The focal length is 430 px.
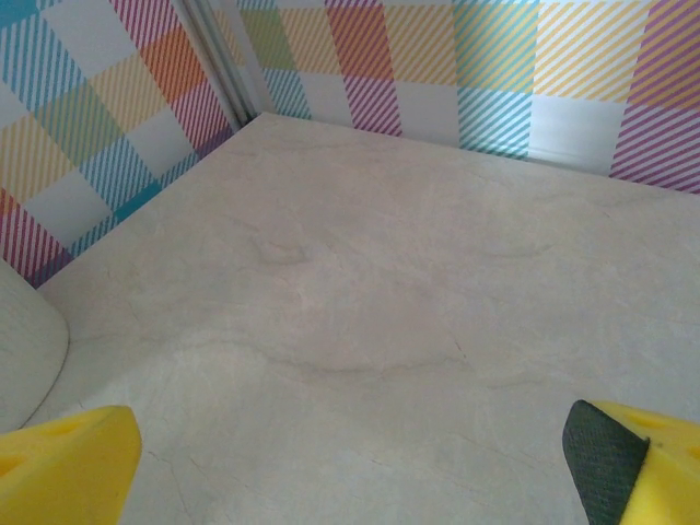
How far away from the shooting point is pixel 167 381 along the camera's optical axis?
16.11 inches

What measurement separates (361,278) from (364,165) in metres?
0.195

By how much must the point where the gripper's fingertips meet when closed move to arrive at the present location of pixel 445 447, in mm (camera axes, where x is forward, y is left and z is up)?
(216, -71, -98)

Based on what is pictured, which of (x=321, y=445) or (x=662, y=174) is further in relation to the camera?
(x=662, y=174)

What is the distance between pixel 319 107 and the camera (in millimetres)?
667

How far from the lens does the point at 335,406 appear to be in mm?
351

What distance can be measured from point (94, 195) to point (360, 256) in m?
0.450

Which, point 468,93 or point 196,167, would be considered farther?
point 196,167

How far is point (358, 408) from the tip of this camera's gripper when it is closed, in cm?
26.5

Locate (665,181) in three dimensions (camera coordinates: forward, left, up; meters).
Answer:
(0.423, -0.319, 0.083)

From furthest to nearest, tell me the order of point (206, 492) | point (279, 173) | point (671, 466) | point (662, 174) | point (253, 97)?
point (253, 97) → point (279, 173) → point (662, 174) → point (206, 492) → point (671, 466)

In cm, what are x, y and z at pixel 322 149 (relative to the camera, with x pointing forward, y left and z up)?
(62.2, 3.3, 16.6)

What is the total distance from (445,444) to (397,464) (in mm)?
38

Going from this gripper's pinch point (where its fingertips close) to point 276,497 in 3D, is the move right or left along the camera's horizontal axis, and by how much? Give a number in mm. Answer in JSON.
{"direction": "left", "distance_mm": 52}

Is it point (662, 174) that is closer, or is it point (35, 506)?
point (35, 506)

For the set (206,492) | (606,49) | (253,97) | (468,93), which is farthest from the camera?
(253,97)

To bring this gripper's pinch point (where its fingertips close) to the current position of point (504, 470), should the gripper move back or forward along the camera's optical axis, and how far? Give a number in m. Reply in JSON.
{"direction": "forward", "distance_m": 0.197}

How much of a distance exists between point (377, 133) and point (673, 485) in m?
0.592

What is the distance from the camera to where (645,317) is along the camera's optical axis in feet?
1.103

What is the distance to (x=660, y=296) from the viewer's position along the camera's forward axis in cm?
34.5

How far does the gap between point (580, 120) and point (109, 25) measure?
0.618 m

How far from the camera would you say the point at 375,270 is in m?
0.439

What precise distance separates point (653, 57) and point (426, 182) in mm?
238

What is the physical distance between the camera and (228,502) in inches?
12.57

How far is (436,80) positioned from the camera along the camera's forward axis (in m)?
0.506

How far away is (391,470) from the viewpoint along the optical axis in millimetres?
307

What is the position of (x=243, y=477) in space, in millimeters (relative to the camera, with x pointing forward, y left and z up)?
(330, 78, -165)
